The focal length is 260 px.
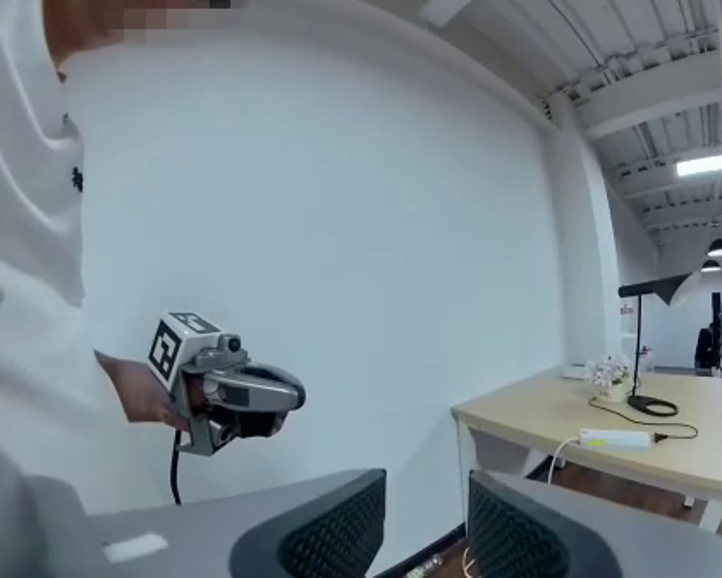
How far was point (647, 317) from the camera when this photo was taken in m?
2.504

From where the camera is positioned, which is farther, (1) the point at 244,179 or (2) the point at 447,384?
(2) the point at 447,384

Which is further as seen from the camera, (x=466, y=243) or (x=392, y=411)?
(x=466, y=243)

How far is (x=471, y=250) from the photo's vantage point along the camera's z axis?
1.118 m

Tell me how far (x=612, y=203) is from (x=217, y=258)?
3975mm

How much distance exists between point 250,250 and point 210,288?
0.503 ft

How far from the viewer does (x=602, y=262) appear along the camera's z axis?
4.357 ft

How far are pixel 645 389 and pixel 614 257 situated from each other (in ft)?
4.472

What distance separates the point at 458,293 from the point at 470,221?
363mm

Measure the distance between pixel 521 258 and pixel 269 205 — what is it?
1.239 m

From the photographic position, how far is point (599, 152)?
214.0 cm

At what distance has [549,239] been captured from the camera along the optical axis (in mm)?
1436

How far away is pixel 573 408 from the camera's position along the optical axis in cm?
67.0

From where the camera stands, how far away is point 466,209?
114.5cm

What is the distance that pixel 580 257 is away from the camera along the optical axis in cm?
143.4

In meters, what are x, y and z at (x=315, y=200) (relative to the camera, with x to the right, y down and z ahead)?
(-0.153, -0.290, 0.879)

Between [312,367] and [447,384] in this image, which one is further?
[447,384]

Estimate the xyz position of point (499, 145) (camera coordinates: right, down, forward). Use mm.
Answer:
(757, -889, 1351)

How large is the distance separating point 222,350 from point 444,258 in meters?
0.918

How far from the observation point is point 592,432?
1.447 ft

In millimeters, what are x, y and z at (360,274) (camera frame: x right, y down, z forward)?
(-4, -50, 896)
